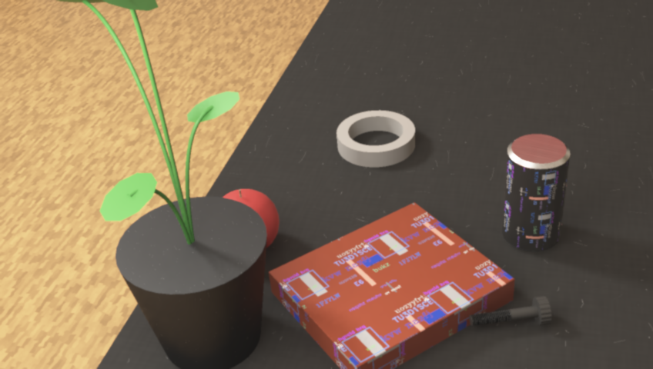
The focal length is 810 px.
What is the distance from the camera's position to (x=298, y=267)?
88.5 centimetres

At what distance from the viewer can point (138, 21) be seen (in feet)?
2.079

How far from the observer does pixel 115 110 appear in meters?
2.585

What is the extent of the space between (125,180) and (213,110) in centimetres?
9.9

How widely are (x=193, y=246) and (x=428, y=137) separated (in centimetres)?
46.8

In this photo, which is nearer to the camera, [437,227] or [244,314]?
[244,314]

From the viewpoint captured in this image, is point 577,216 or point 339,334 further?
point 577,216

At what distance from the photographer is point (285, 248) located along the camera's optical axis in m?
0.962

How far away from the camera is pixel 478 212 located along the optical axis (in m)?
0.990

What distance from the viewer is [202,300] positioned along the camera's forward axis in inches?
28.75

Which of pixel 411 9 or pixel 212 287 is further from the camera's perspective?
pixel 411 9

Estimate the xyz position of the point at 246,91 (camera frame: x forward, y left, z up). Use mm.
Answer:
(2619, 257, 299)

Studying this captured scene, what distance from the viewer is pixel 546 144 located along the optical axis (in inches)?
34.74

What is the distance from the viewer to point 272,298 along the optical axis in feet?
2.934

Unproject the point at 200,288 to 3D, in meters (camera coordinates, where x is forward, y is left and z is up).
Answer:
(0.723, 0.112, -0.093)

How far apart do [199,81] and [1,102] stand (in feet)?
2.153

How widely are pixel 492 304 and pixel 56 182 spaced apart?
1711mm
